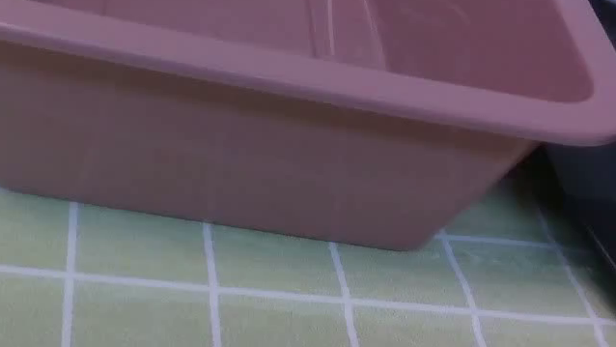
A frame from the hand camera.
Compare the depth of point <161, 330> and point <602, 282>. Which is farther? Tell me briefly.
From the camera's viewpoint, the farther of point <161, 330> and point <602, 282> is point <602, 282>.
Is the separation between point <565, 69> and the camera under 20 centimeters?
No
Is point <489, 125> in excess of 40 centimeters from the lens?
No
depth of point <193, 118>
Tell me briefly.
Measured from the camera, point <193, 118> is 25.9 centimeters away.
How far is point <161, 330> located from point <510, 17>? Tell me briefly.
Going straight from point <161, 330> to point <510, 17> covers 17.3 centimeters.
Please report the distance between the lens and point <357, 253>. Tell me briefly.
The distance between the lens and point <357, 253> is 31.9 centimeters.
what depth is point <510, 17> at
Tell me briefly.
Looking through the camera, point <510, 17> is about 33.6 centimeters away.
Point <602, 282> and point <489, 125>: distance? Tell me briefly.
distance from point <602, 282> to point <489, 125> is roughly 12.9 centimeters
